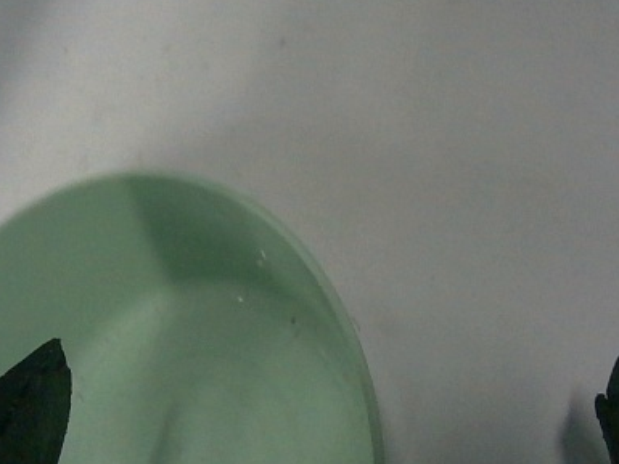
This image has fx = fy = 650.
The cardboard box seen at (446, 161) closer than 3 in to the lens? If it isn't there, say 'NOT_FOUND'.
NOT_FOUND
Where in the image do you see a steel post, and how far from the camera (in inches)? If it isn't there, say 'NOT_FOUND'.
NOT_FOUND
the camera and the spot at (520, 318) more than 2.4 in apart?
yes
